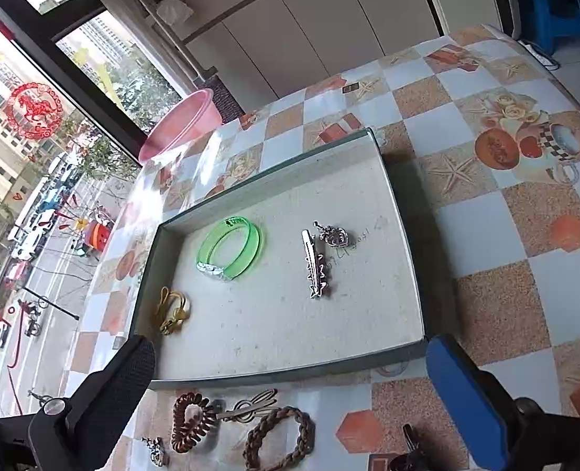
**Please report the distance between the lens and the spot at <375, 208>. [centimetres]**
28.0 cm

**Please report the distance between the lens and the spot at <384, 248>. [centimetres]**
25.2 cm

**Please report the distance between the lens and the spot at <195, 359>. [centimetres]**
28.8 cm

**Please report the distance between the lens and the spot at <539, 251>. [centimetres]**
18.0 cm

